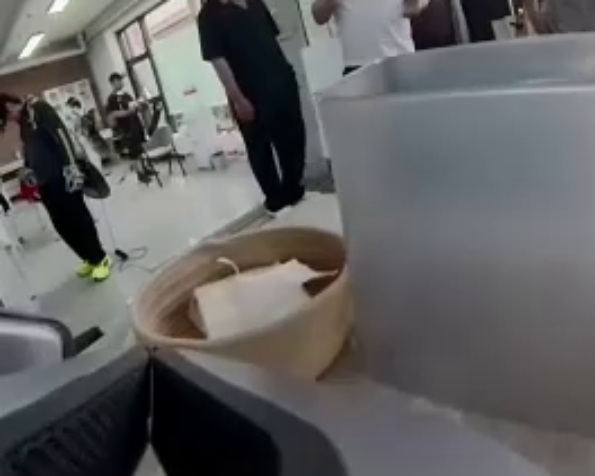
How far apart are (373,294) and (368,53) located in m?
1.652

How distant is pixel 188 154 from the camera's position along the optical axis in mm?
4678

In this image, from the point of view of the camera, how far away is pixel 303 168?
237.4cm

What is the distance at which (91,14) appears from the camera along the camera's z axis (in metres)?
3.816

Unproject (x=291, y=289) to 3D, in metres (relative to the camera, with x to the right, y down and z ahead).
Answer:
(-0.004, 0.043, 0.294)

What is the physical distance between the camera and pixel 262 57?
1855 millimetres

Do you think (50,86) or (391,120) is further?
(50,86)

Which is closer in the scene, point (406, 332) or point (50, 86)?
point (406, 332)

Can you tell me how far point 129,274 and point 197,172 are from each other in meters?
2.228

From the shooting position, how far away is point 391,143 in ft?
0.657

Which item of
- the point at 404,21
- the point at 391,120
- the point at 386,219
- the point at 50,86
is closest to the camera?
the point at 391,120

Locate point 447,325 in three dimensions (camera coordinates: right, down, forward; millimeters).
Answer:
(109, 63, 257)

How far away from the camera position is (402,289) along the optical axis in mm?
258

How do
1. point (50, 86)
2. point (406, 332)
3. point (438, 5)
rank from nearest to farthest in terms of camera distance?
point (406, 332), point (438, 5), point (50, 86)

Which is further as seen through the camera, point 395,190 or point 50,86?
point 50,86

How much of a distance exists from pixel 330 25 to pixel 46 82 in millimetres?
4319

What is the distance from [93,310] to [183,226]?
113.2 centimetres

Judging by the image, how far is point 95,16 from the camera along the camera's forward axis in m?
3.845

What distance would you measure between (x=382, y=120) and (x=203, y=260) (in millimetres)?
236

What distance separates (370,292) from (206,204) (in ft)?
10.347

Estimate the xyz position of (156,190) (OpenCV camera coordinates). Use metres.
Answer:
(-1.711, -0.570, 3.946)

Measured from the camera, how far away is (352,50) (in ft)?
5.384

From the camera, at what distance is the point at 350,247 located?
257 millimetres
